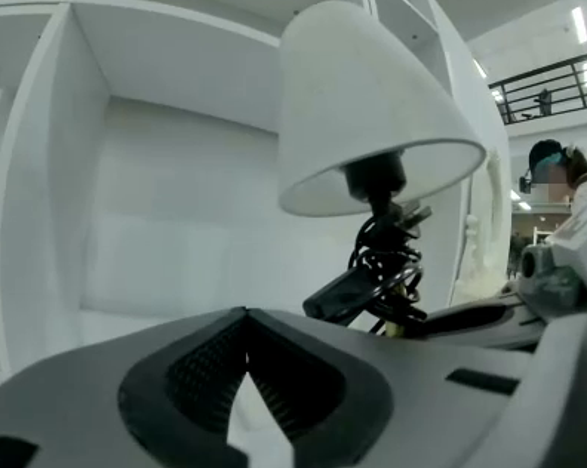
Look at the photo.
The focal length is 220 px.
<question>Can you tell me which is farther away, point (x=270, y=202) or point (x=251, y=85)?</question>
<answer>point (x=270, y=202)</answer>
<question>How far does the camera sit from point (x=181, y=70)?</question>
<answer>about 9.4 in</answer>
<question>Guess how far point (x=227, y=18) is from the lens.</question>
<answer>about 14.7 in</answer>
<question>Which of point (x=220, y=209) or point (x=423, y=285) is the shorter distance from the camera?</question>
<answer>point (x=220, y=209)</answer>
<question>How far from point (x=220, y=209) is point (x=270, y=202)?</question>
<answer>about 4.6 in</answer>
<question>depth of point (x=62, y=144)</question>
<answer>about 6.8 in</answer>
<question>How far is it from point (x=62, y=144) over to point (x=251, y=85)?</question>
<answer>about 11.1 in</answer>
